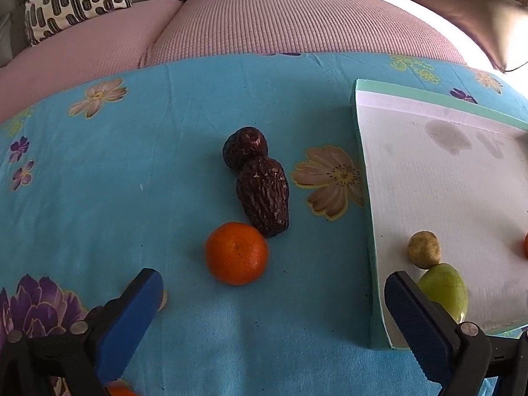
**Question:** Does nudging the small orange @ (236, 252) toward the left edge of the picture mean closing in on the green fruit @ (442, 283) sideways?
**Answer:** No

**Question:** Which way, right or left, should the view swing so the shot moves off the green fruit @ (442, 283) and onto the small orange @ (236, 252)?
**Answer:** Left

